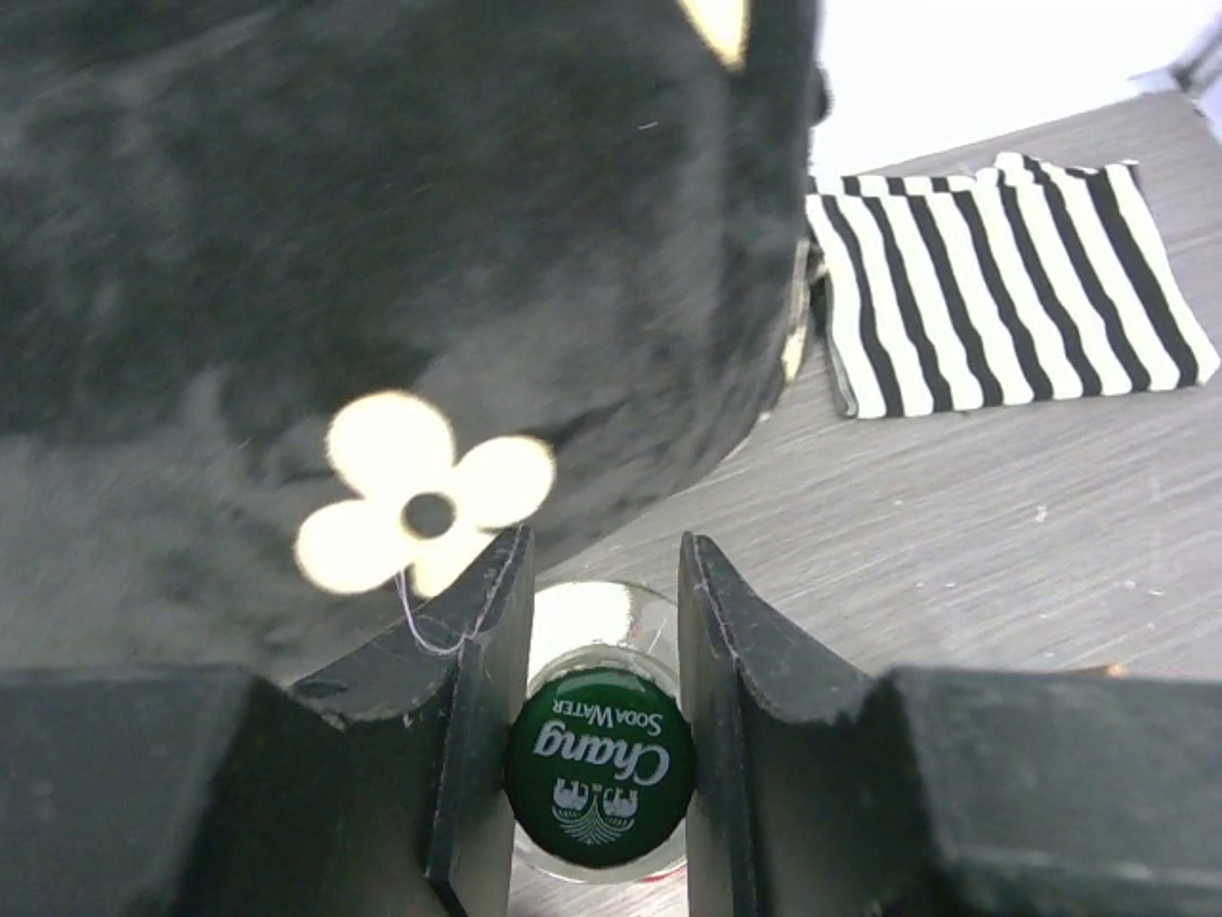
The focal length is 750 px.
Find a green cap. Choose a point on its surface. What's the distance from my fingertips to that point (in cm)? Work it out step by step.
Where the fingertips would meet: pixel (599, 547), depth: about 14.9 cm
Green cap: pixel (600, 772), depth: about 10.2 cm
Forward = object depth - fingertip depth = 10.2 - 14.9 = -4.7 cm
Right of the fingertips: about 0.1 cm
Down from the fingertips: about 2.6 cm
Distance = sqrt(forward^2 + right^2 + down^2) = sqrt((-4.7)^2 + 0.1^2 + 2.6^2) = 5.4 cm
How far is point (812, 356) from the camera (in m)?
0.554
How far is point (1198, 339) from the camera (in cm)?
55.8
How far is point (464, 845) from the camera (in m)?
0.086
